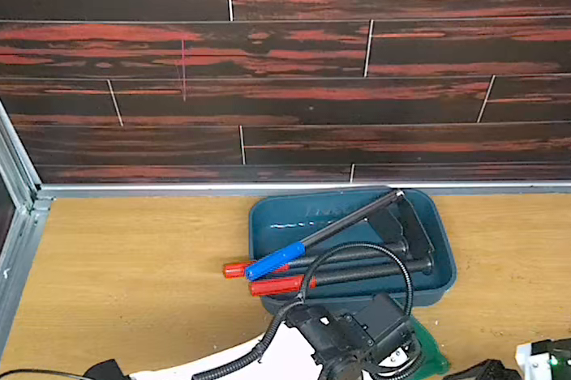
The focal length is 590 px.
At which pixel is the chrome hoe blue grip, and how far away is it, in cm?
(279, 259), 97.8 cm
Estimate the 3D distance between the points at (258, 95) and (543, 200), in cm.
62.4
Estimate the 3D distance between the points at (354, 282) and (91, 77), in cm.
58.4
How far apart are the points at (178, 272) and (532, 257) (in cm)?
67.7
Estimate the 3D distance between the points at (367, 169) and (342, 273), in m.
0.325
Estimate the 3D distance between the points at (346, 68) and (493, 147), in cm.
36.8
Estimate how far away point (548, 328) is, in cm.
102.1
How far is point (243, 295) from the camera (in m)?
0.982
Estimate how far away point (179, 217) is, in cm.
119.7
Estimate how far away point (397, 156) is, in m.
1.235
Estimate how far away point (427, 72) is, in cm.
104.1
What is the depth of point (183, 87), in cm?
106.3
